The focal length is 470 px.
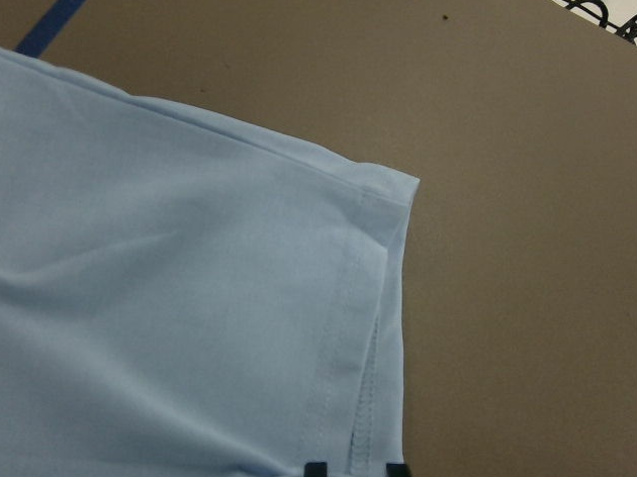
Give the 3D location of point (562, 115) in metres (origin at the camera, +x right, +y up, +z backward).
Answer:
(0.159, 0.080, -0.304)

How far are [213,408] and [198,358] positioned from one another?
1.9 cm

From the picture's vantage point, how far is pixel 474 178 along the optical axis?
0.26 meters

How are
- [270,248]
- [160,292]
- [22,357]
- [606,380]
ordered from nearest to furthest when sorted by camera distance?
[22,357] → [160,292] → [270,248] → [606,380]

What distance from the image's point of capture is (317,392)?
18.2cm

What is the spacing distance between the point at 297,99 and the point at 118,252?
119 millimetres

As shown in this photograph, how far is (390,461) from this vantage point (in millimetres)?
178

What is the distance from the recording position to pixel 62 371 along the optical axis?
0.517 ft

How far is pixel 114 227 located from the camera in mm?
182

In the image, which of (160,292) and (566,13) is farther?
(566,13)

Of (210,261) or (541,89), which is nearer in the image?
(210,261)

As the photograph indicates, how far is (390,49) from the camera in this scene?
0.916 feet

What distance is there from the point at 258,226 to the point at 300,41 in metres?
0.12

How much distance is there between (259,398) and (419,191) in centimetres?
13.1

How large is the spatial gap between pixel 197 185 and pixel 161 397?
0.290 ft

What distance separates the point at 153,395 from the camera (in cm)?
16.3

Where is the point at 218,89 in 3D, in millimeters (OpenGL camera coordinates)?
(-49, 73, -229)

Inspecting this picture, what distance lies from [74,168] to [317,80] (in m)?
0.13

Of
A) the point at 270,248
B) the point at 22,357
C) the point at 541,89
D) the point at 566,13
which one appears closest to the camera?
the point at 22,357

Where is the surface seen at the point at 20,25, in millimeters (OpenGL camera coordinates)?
(-134, 96, -209)

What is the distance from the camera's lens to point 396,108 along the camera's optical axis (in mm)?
261

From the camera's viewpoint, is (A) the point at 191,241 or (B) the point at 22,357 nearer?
(B) the point at 22,357

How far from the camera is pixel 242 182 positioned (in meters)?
0.21
